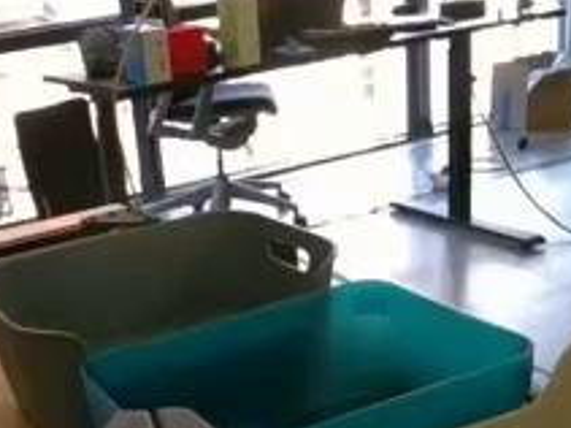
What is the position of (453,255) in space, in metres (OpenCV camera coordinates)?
(0.546, 0.150, 3.190)

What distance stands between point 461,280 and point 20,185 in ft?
5.91

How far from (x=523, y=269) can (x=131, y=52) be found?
1.45 meters

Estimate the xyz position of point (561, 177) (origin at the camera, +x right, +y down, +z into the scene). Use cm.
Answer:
(109.0, -13.7, 396.3)

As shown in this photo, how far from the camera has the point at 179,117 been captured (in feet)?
11.64

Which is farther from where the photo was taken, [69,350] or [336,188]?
[336,188]

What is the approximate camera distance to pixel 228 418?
476 millimetres

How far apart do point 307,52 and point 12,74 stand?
4.878 feet

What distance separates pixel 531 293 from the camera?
2824mm

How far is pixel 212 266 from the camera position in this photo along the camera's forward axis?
62.4 centimetres

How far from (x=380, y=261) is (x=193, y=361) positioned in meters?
2.78

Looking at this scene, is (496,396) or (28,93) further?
(28,93)

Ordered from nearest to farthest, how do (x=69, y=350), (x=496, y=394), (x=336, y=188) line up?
(x=496, y=394) < (x=69, y=350) < (x=336, y=188)

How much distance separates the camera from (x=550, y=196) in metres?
3.71

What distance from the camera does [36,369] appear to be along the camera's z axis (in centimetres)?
45.4

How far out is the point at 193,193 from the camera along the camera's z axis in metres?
3.62

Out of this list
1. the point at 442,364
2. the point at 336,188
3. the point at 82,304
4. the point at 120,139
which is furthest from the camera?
the point at 336,188

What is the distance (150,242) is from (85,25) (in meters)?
3.24

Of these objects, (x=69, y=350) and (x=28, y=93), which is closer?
(x=69, y=350)

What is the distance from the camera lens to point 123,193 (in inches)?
111.48

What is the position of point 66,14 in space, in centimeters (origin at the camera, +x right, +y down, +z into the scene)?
(-90.8, -82.7, 361.2)

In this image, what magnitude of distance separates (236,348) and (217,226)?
16.3 centimetres

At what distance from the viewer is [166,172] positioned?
144.63 inches
